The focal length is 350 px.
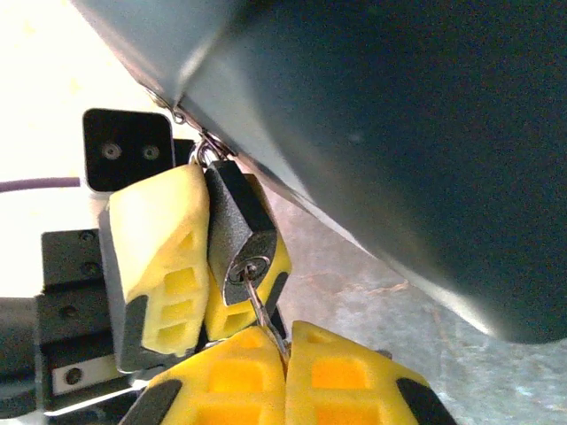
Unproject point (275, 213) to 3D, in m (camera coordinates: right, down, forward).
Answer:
(-0.013, 0.005, 0.386)

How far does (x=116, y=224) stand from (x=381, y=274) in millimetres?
145

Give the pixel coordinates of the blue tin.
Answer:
[399, 133]

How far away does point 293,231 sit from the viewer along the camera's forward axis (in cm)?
32.9

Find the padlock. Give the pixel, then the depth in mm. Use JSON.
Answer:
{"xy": [237, 232], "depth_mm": 84}

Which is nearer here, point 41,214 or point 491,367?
point 491,367

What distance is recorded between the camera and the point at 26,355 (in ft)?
0.569

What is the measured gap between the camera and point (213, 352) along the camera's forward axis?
0.073 m

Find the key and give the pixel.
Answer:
[264, 314]

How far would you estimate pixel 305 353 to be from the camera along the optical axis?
73mm

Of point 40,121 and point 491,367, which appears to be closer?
point 491,367

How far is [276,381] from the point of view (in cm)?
6.3

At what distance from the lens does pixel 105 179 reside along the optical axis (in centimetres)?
16.0

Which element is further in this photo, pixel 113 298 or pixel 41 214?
pixel 41 214

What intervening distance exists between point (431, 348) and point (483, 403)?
29mm

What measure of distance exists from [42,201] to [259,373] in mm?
648

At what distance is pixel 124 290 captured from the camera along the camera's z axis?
9.3 centimetres

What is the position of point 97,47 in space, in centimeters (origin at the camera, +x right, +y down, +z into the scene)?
(-29.9, -25.6, 54.0)

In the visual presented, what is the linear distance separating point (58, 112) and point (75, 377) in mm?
550

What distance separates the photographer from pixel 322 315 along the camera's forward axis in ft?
0.865
